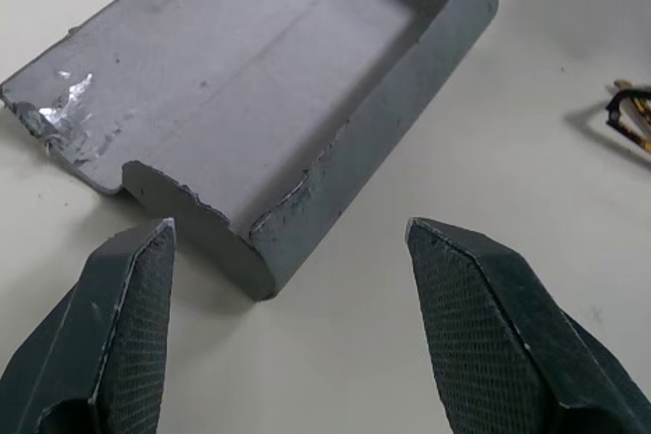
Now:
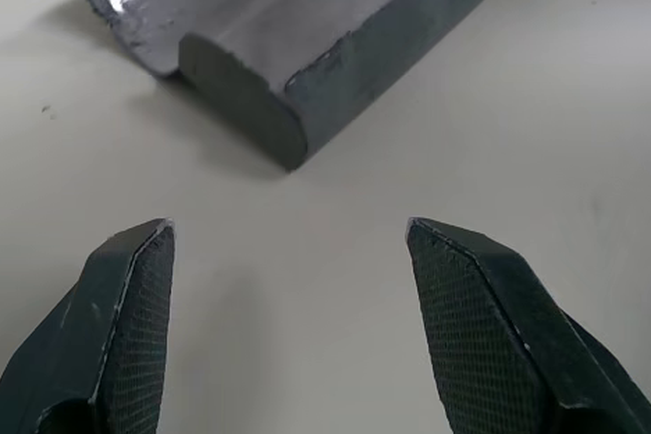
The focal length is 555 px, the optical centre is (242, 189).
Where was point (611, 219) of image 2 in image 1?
[593, 318]
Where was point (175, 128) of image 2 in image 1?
hidden
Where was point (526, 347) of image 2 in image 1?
on the gripper
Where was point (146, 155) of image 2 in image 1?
hidden
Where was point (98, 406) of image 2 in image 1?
on the gripper
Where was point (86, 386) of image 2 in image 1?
on the gripper
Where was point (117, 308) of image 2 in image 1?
on the gripper
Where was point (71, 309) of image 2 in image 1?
on the gripper
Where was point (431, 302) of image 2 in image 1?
on the gripper
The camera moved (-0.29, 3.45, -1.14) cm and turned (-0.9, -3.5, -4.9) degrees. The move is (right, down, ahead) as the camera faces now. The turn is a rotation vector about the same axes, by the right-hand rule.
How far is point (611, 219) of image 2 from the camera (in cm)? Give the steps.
Match in image 1: (593, 318)
Lens distortion: small
Corrected for the turn = (593, 318) rotated by (0.9, 3.5, 4.9) degrees = (628, 346)
Disparity in y = 346 - 219 = 127 px
Pixels from centre = 346 - 189 = 157 px
Depth = (focal length * move down - pixels from centre * move ahead) / disparity = (555 * 3.45 - 157 * (-1.14)) / 127 = (1914.75 - (-178.98)) / 127 = 2093.73 / 127 = 16.5 cm
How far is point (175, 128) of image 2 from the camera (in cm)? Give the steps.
Match in image 1: hidden, so can't triangulate
Depth: about 18.5 cm
